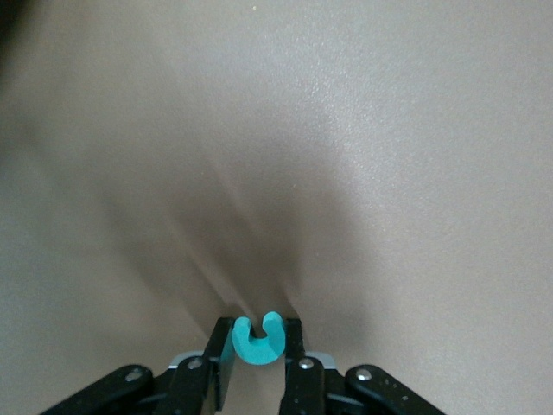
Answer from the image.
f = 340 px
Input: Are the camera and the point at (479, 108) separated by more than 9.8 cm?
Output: Yes.
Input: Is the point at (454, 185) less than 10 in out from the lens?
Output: Yes.
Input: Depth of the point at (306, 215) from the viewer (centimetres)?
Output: 14.6 cm.
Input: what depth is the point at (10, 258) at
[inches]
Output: 6.1 in.
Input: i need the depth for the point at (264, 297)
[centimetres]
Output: 15.4 cm.
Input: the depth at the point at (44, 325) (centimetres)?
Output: 16.0 cm.
